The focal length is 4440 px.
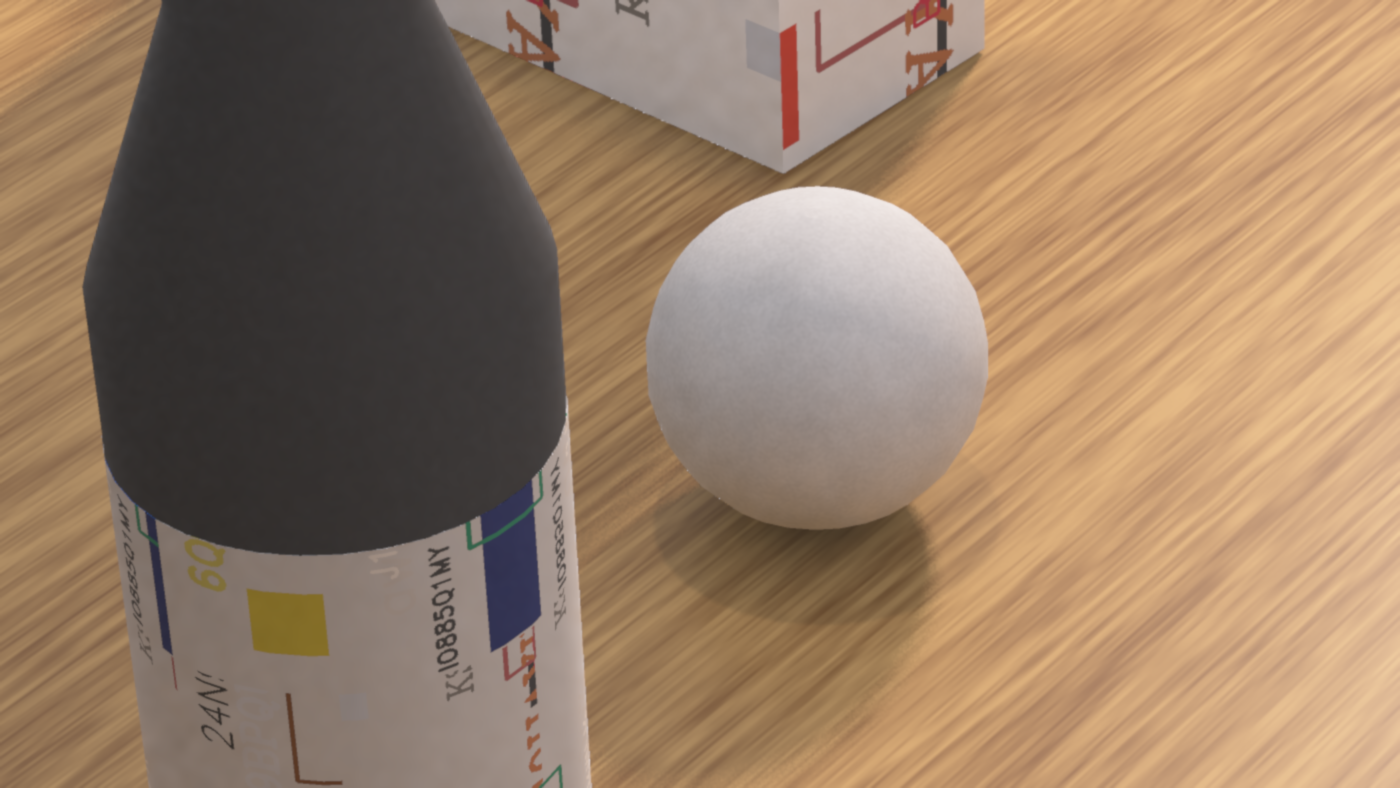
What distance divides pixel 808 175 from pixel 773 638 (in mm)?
143

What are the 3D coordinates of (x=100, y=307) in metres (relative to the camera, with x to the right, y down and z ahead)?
(-0.074, -0.011, 0.549)

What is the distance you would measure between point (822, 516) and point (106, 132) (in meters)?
0.204

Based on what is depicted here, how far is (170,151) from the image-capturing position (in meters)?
0.534

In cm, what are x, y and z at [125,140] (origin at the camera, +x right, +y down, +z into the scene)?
(-7.1, -3.1, 54.6)

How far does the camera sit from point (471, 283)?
0.541 m

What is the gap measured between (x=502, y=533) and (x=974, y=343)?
0.591 ft

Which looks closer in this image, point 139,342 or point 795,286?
point 139,342

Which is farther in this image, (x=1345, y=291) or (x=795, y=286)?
(x=1345, y=291)

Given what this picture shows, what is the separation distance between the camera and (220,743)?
0.572 m

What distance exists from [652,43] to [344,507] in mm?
313

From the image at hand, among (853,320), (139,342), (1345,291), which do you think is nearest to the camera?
(139,342)

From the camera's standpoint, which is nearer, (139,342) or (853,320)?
(139,342)

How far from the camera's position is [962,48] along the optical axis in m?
0.867

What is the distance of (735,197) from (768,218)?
0.112 m

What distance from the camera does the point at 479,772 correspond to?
0.575 metres

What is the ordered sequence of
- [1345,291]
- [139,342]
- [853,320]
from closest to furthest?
[139,342], [853,320], [1345,291]

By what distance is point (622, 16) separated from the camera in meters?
0.848

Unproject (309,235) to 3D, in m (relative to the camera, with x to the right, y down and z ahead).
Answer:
(-0.047, -0.019, 0.531)

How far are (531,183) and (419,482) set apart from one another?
0.972 ft

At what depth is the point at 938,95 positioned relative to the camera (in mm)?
860

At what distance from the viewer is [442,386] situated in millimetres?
541

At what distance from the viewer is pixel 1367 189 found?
82.6 centimetres
